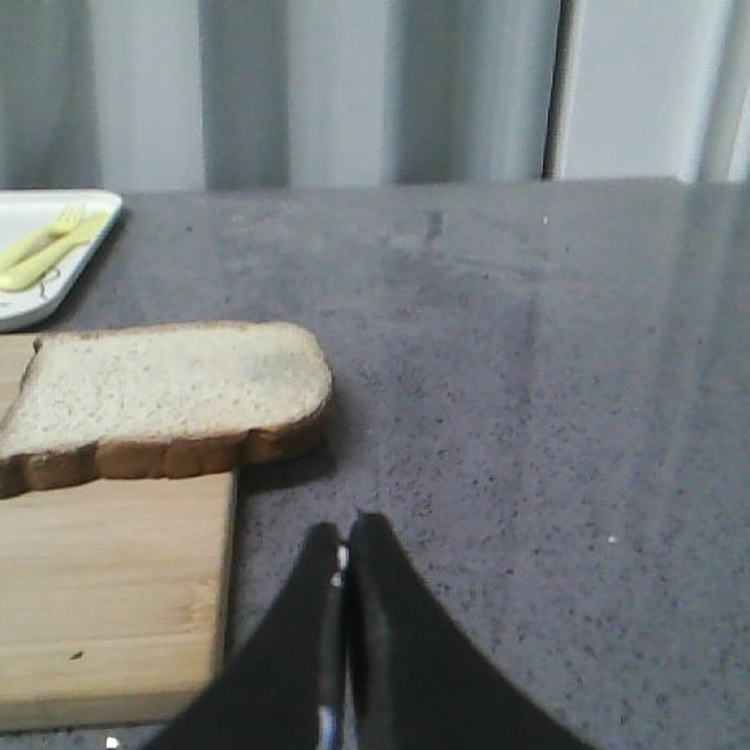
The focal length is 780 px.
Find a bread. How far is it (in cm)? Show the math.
Pixel: (215, 397)
Edges: (2, 419), (332, 380)
Span in the image = sqrt((332 - 2)^2 + (419 - 380)^2) = 332 px
Physical span: about 13.9 cm
Distance from the camera = focal length * physical span / span in the image = 780 * 13.9 / 332 = 32.7 cm
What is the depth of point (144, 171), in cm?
77.7
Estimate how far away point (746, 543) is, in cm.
30.1
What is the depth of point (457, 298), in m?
0.509
